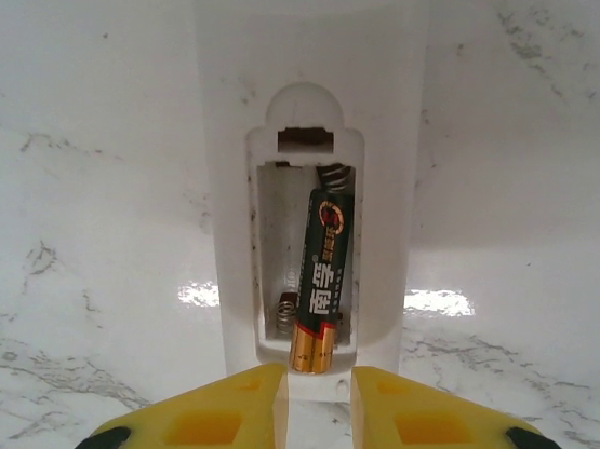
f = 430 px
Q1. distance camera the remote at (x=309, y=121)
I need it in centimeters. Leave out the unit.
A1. 8.8

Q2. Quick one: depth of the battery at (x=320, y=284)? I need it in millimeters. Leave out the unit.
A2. 101

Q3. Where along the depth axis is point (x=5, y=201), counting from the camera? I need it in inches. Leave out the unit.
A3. 5.1

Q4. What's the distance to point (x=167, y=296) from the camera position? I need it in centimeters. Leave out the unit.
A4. 13.3

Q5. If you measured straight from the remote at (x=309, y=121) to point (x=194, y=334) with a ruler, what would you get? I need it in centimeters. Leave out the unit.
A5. 8.3

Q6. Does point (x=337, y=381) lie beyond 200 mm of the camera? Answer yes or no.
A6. no

